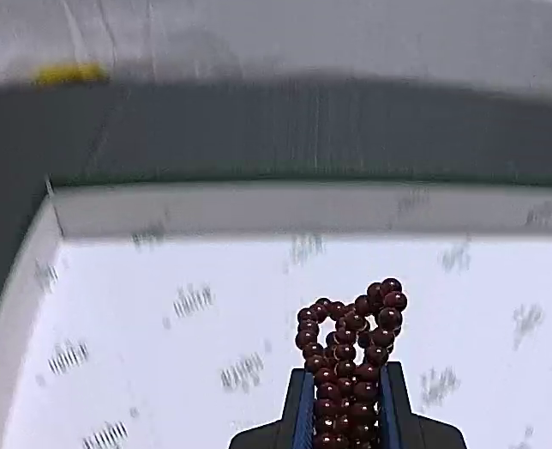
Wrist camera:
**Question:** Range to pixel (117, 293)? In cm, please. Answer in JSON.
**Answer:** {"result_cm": 22.8}

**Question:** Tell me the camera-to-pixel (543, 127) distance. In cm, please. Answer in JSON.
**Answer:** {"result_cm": 39.5}

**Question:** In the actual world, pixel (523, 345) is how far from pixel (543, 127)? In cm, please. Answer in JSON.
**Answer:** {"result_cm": 26.1}

